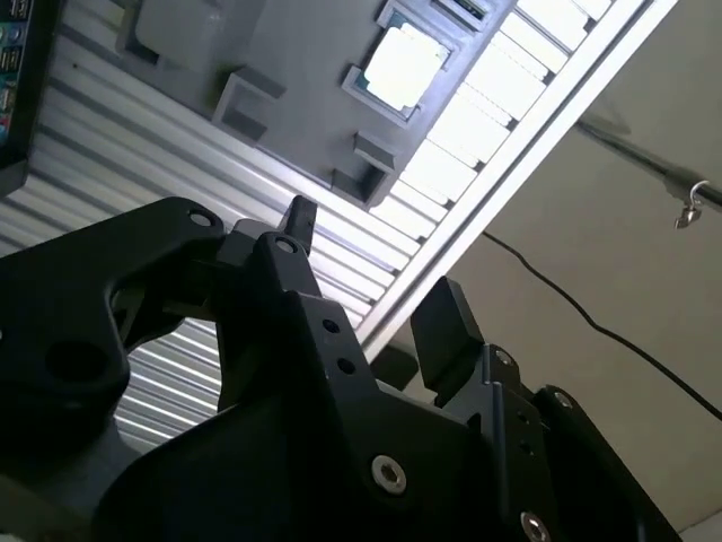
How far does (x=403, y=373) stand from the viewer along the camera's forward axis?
1.52 meters

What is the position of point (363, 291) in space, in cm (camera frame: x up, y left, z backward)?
(-2.1, -0.3, -42.7)

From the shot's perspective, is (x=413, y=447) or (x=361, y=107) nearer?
(x=413, y=447)

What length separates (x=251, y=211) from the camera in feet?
1.26

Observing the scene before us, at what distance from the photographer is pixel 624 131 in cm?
114.8

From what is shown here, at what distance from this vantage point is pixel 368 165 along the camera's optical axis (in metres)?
0.35

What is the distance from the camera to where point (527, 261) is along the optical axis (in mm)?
1342

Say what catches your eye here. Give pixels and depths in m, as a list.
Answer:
- cpu (405, 67): 0.303 m

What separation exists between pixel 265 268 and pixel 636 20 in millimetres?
339

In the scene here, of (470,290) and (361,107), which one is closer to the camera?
(361,107)

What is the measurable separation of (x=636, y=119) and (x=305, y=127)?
1.13 meters

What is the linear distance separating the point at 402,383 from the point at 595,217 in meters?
0.81

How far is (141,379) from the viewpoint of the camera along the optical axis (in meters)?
0.49

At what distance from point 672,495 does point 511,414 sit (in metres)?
2.55

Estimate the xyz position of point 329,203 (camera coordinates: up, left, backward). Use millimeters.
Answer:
(56, 26, -380)

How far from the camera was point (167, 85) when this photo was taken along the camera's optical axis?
0.33 meters

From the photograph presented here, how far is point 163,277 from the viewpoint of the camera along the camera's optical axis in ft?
0.30

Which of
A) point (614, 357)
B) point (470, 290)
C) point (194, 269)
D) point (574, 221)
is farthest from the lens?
point (614, 357)
